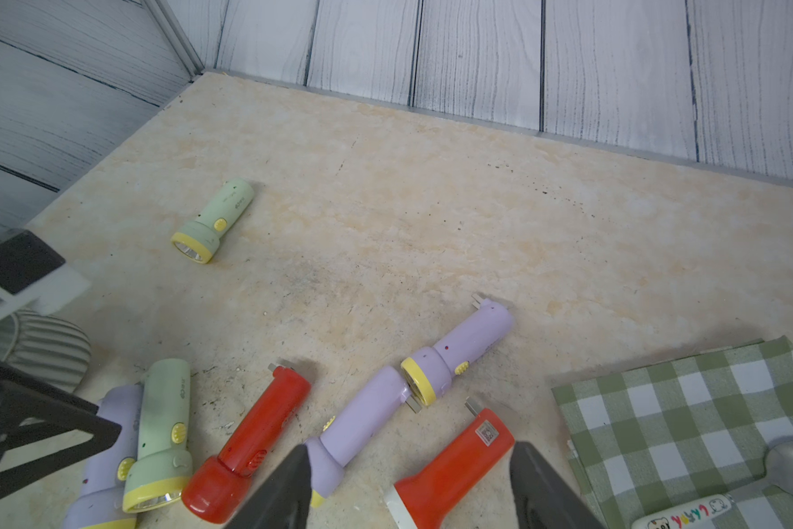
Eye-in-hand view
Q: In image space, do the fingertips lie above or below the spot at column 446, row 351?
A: Below.
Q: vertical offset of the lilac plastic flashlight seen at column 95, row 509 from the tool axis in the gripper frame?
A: 7 in down.
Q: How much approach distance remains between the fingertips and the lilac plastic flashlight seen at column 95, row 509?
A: 3 in.
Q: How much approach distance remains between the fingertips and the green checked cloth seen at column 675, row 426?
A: 5 in.
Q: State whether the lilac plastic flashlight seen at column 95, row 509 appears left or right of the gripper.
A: Left.
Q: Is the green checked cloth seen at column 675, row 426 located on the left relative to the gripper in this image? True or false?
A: False.
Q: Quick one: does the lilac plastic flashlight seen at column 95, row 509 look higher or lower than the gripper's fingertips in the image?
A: Lower.
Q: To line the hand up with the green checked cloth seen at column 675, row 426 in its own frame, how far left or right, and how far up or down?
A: 9 in right, 5 in down.
